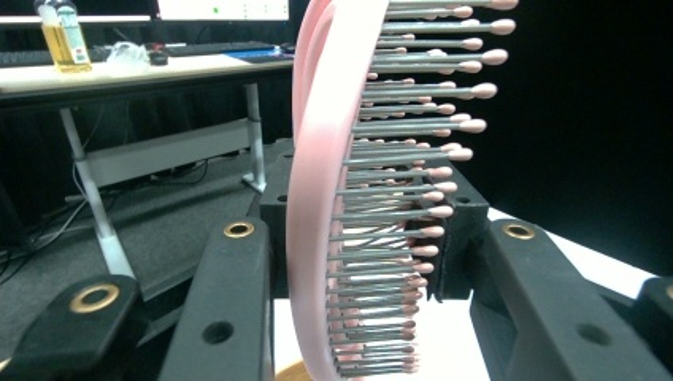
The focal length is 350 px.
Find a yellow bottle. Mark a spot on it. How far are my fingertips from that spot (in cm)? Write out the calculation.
Where the fingertips would meet: at (367, 196), depth: about 11.2 cm
Yellow bottle: at (64, 37), depth: about 90.7 cm
Ahead = object depth - fingertip depth = 90.7 - 11.2 = 79.5 cm
Right of the fingertips: about -73.3 cm
Down from the fingertips: about -41.0 cm
Distance = sqrt(ahead^2 + right^2 + down^2) = sqrt(79.5^2 + (-73.3)^2 + (-41.0)^2) = 115.6 cm
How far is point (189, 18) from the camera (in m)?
1.378
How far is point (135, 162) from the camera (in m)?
1.484
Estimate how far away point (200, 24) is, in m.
1.437
